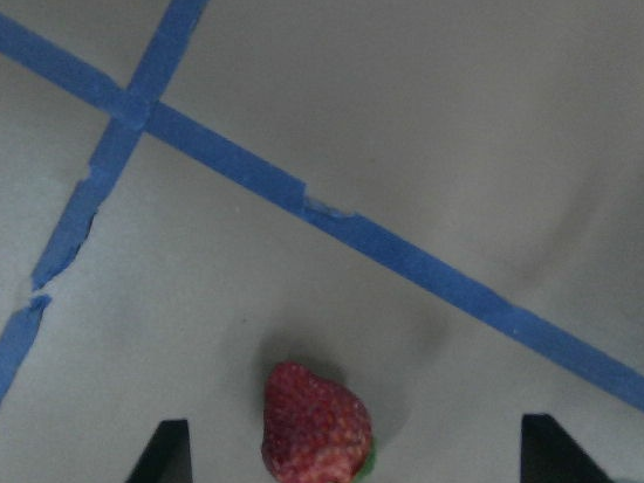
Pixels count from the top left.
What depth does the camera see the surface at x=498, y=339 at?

17 centimeters

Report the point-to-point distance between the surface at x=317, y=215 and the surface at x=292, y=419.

6 centimeters

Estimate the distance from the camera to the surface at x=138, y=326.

17 centimeters

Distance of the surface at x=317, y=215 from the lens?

16 centimeters

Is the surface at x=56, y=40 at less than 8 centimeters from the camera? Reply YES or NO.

NO

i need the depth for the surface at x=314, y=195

16 centimeters

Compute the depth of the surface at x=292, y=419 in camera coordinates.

15 centimeters

